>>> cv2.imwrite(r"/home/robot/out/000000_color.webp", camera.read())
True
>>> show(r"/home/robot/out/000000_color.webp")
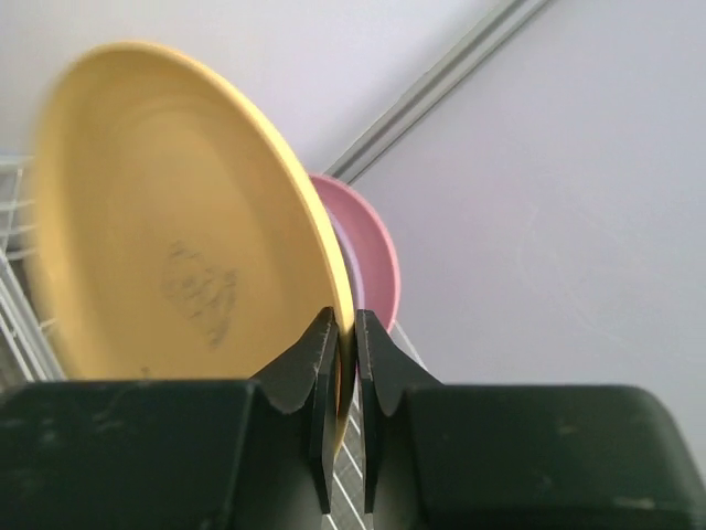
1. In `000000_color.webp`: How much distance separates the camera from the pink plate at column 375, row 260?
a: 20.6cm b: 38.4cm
b
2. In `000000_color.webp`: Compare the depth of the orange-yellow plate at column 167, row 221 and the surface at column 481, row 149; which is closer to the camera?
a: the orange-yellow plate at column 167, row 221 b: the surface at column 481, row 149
a
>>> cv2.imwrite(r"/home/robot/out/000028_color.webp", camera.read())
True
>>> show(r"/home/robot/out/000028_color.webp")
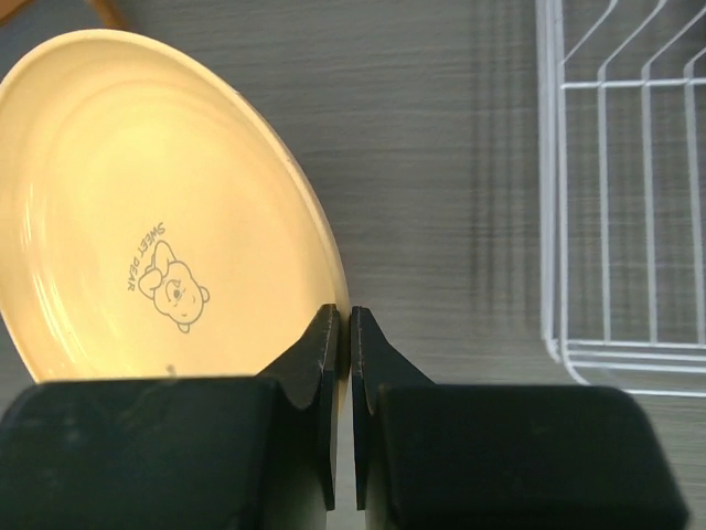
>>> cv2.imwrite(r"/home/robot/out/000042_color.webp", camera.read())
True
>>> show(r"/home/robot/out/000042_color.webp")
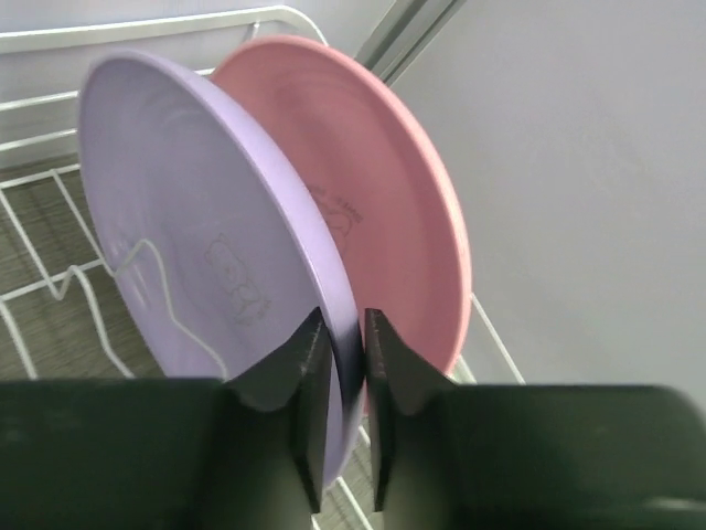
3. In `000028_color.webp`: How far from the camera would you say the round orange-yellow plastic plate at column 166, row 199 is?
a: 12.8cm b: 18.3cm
b
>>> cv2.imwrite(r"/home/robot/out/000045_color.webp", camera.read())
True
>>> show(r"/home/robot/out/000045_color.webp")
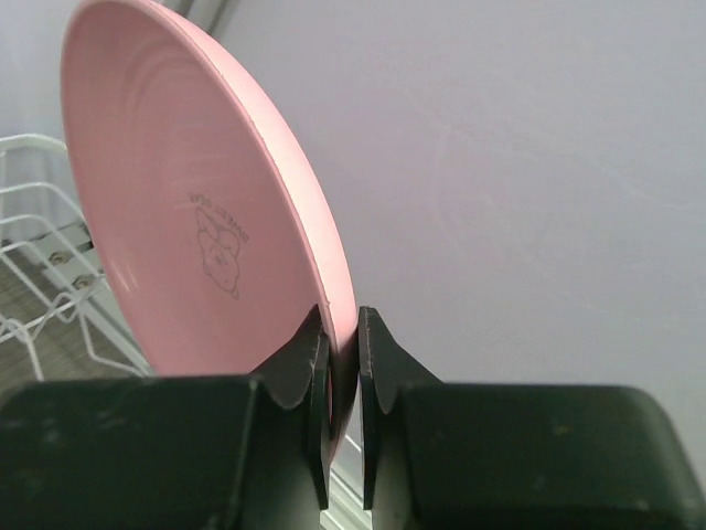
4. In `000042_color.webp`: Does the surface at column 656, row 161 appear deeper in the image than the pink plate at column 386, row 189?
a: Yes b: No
a
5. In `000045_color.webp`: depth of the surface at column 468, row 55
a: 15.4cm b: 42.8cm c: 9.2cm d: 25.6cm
d
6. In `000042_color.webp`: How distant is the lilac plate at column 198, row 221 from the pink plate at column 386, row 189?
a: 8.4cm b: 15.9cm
a
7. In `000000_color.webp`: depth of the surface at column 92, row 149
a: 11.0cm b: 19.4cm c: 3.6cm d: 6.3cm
b
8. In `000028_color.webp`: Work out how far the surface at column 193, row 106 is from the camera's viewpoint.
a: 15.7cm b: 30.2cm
a
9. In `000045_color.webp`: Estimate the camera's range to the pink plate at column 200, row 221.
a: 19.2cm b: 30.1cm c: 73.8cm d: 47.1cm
a
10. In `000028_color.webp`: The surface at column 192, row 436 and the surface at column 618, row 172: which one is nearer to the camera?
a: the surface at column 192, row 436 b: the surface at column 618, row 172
a
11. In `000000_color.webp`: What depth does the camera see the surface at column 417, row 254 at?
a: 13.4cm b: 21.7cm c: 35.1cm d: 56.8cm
d
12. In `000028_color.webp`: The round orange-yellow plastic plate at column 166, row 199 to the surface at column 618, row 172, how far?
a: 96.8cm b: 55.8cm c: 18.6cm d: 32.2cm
d
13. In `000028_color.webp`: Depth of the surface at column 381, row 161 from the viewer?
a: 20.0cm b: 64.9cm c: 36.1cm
c
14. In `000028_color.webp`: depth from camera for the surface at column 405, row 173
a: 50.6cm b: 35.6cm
b
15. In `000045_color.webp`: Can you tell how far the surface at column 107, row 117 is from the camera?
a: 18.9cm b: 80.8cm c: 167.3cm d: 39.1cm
a
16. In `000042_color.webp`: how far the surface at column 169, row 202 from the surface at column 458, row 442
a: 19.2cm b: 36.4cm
a
